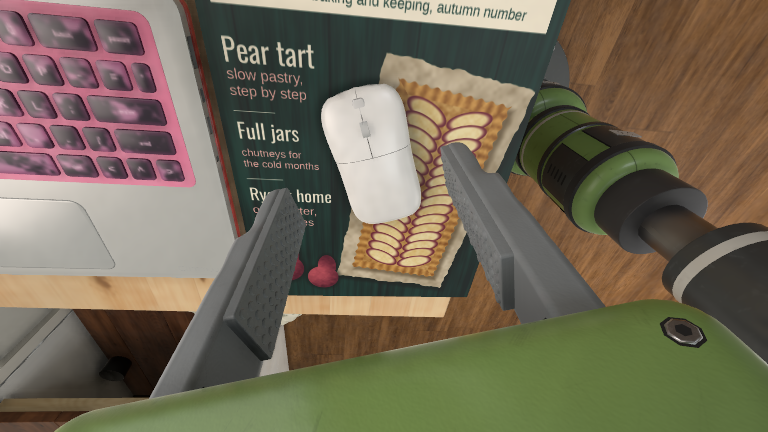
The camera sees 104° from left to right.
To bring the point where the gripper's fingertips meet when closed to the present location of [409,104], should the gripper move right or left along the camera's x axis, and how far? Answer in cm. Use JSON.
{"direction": "right", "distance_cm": 2.5}

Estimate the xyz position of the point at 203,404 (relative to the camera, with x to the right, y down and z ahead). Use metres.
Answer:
(-0.029, 0.030, 0.048)

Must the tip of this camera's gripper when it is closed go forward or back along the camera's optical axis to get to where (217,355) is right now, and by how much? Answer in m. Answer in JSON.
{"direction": "back", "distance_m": 0.069}

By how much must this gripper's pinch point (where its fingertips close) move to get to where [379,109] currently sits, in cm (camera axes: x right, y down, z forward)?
(0.4, -5.3, 5.3)

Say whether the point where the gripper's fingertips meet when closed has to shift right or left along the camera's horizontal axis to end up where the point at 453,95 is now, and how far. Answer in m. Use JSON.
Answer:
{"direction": "right", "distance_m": 0.056}

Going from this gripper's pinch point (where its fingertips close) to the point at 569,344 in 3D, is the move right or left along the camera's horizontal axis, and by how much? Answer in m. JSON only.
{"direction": "right", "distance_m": 0.032}

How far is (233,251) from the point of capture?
10.4 cm

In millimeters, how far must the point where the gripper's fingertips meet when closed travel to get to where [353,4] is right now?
115

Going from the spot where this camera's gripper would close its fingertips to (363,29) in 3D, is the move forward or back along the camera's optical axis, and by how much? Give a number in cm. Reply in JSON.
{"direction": "forward", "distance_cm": 4.2}

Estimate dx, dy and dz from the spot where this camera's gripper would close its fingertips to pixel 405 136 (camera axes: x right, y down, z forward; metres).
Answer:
(0.022, -0.038, 0.065)

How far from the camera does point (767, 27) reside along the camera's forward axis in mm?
878

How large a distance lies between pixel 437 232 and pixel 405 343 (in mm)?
1548

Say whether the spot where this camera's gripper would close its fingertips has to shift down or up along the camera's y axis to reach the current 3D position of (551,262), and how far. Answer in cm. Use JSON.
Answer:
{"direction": "down", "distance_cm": 2.7}

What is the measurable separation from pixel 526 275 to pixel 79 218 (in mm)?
327

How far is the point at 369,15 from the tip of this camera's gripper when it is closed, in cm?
11.1

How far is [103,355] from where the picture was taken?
1.083m

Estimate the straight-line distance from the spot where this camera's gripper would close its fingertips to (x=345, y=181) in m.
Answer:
0.084

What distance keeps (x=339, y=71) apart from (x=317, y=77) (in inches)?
0.60

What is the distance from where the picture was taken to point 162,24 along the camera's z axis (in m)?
0.175

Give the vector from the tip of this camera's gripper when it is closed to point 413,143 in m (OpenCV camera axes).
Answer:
(0.030, -0.039, 0.086)
